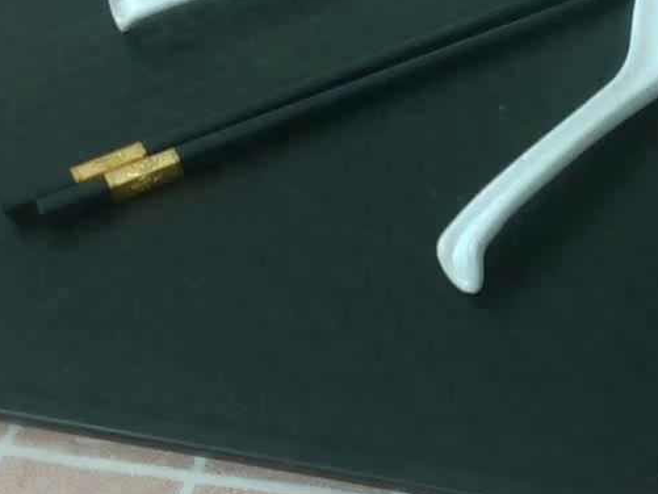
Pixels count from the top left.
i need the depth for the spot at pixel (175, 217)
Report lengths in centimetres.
35.4 centimetres
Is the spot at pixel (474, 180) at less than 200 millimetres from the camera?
No
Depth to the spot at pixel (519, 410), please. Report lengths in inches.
11.3 inches
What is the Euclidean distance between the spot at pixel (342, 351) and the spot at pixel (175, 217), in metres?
0.074 metres
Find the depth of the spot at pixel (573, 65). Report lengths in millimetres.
372 millimetres
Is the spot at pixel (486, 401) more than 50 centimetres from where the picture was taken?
No
